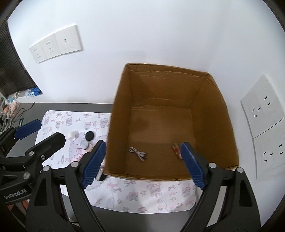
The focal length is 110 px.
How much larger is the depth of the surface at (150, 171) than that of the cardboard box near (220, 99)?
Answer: Depth-wise, the surface at (150, 171) exceeds the cardboard box near (220, 99) by 0.072 meters.
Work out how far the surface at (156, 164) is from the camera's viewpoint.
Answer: The distance between the lens and the surface at (156, 164) is 0.322 meters.
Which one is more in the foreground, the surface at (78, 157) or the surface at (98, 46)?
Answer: Looking at the surface at (78, 157) and the surface at (98, 46), the camera sits closer to the surface at (98, 46).
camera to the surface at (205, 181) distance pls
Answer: The distance between the camera and the surface at (205, 181) comes out to 0.054 meters.
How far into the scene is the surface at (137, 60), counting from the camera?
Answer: Relative to the camera, the surface at (137, 60) sits at a depth of 0.291 meters.
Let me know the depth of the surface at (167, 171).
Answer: The distance between the lens and the surface at (167, 171) is 0.302 meters.
